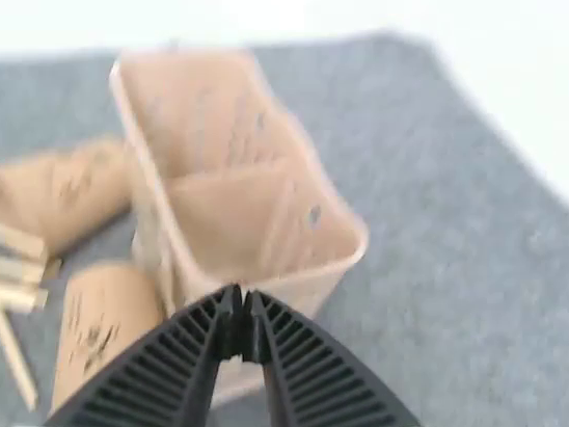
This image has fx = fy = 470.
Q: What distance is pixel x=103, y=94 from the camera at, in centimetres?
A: 48.7 centimetres.
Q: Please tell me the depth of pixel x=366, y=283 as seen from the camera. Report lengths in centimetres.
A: 41.6 centimetres.
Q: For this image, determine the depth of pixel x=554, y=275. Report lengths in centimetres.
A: 45.1 centimetres.
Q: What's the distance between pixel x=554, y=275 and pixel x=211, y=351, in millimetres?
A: 437 millimetres.
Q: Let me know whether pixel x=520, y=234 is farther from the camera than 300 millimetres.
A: Yes.
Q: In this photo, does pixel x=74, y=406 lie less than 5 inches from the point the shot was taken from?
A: Yes.
